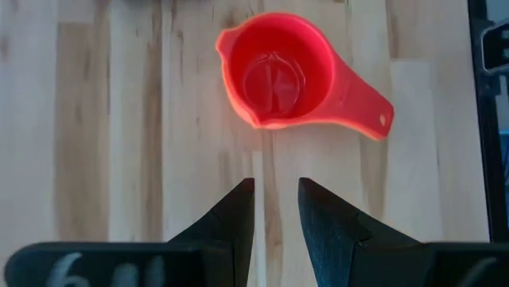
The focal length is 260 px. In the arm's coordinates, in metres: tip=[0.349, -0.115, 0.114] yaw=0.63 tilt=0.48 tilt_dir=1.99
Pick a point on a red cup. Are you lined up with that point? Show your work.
Red cup: at (292, 84)
Where the gripper would land: (252, 184)
Gap right in the picture ~ 0.035 m
Gap up in the picture ~ 0.090 m
Picture right, in the arm's axes = (cos(yaw), sin(yaw)) = (cos(0.63), sin(0.63)) = (0.808, 0.589)
Picture up, in the arm's axes = (-sin(yaw), cos(yaw)) = (-0.589, 0.808)
Move = gap right * picture right + gap up * picture up = 0.035 * (0.808, 0.589) + 0.090 * (-0.589, 0.808) = (-0.025, 0.093) m
Target = tip + move = (0.349, -0.115) + (-0.025, 0.093) = (0.324, -0.022) m
Distance to move = sqrt((-0.025)**2 + 0.093**2) = 0.096 m
Lined up (within 0.02 m)? 0.096 >= 0.02, so no
